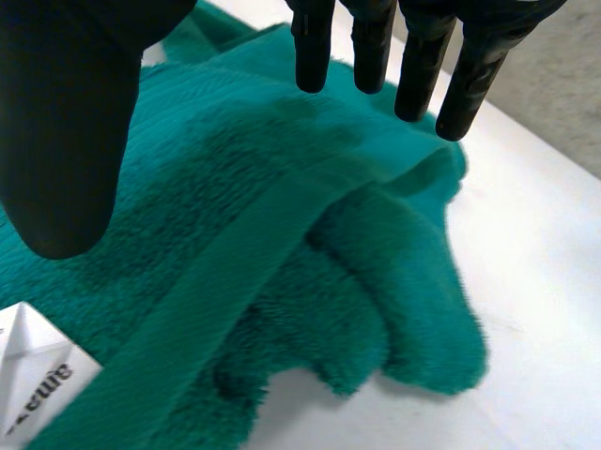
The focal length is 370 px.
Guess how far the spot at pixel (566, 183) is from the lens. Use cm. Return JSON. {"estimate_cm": 46.2}
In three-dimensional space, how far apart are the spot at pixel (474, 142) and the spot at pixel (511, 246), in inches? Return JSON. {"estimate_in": 7.2}
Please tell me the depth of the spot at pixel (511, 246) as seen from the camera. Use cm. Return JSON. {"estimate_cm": 28.9}
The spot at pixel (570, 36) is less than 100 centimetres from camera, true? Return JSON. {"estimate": true}
